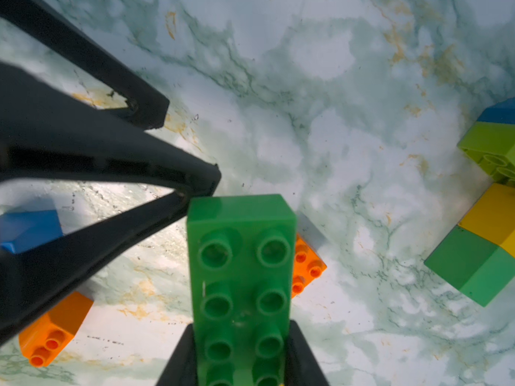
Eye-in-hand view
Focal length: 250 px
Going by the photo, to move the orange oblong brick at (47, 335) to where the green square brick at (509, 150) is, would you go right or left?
right
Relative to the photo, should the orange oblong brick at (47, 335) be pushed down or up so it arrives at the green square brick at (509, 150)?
up
